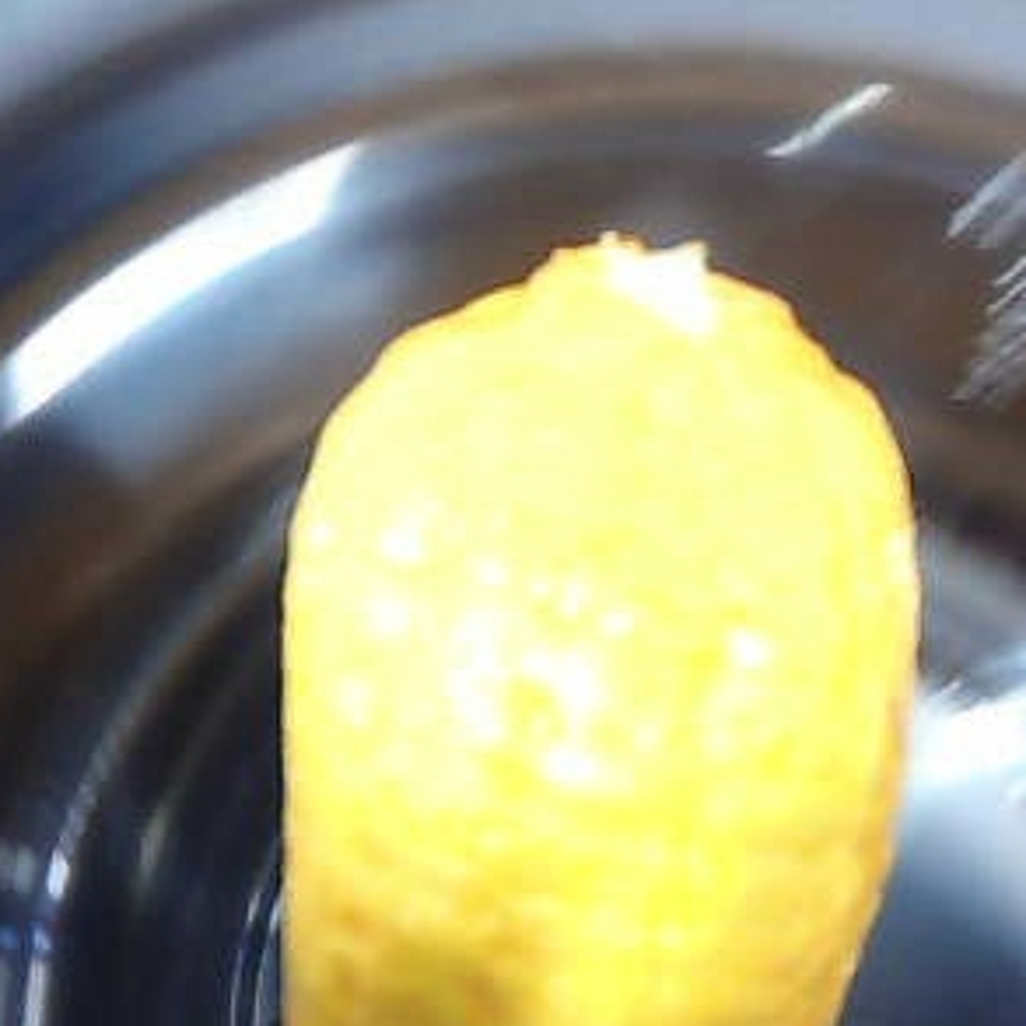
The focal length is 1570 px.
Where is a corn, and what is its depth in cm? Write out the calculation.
Location: (593, 929)
Edges: (286, 909), (868, 924)
Size in pixels = sqrt((868 - 286)^2 + (924 - 909)^2) = 582 px
Physical size ≈ 3.6 cm
Distance from the camera = focal length * physical size / size in pixels = 1570 * 3.6 / 582 = 9.7 cm
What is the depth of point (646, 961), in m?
0.089
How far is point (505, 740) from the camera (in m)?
0.086
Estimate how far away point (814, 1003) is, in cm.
9.7
